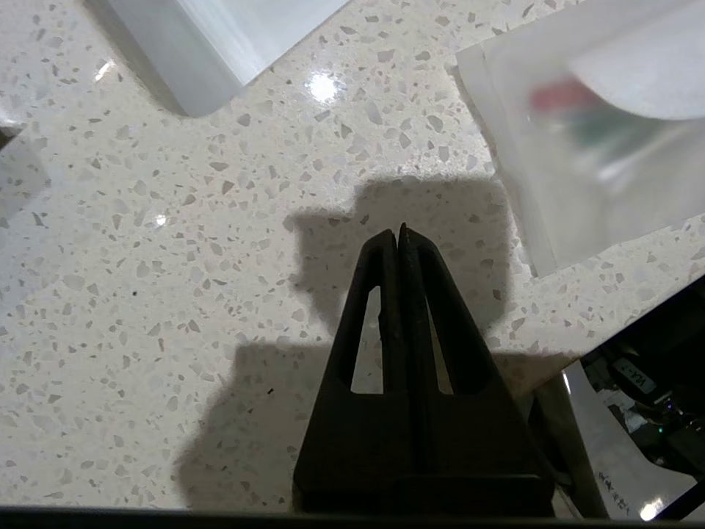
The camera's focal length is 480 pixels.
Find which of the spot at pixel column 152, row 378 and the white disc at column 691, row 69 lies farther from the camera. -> The spot at pixel column 152, row 378
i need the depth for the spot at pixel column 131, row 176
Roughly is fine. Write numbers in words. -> One hundred fifty-seven millimetres
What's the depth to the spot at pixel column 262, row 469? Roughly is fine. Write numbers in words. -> One hundred fifty-eight millimetres
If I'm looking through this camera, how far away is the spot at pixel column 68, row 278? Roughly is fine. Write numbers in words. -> One hundred sixty-two millimetres
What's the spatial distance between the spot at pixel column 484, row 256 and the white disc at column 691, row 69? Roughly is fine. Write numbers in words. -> Seventy-eight millimetres
